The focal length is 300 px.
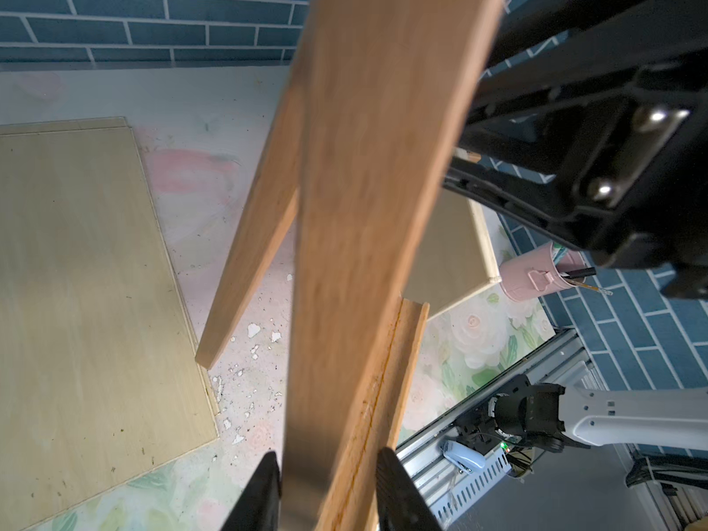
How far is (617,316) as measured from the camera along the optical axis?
0.676 m

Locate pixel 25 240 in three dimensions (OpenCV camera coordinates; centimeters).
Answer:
(-42.2, -3.1, 34.7)

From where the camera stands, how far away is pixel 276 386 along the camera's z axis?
16.79 inches

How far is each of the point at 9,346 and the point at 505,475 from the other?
0.768 metres

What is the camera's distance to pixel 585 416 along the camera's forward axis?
0.417 m

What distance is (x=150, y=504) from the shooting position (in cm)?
32.3

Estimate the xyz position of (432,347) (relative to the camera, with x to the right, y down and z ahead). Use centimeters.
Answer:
(14.4, 14.7, 56.5)

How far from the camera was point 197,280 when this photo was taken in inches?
16.72

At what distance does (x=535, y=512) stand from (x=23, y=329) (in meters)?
0.840

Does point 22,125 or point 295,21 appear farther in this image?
point 295,21

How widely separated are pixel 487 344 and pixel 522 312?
0.450 feet

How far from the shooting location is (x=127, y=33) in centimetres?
47.2

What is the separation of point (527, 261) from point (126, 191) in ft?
2.404

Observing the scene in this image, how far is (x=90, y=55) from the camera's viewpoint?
1.542 ft

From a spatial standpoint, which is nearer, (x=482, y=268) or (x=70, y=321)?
(x=482, y=268)

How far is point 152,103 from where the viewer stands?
0.480m

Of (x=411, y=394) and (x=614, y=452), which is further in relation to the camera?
(x=614, y=452)

